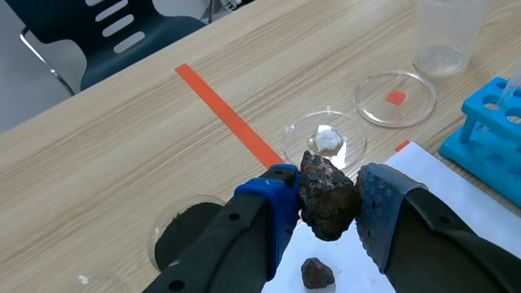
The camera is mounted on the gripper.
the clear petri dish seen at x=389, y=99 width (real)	9.2 centimeters
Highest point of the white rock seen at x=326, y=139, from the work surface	1.5 centimeters
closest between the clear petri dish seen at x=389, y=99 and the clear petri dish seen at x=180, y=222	The clear petri dish seen at x=180, y=222
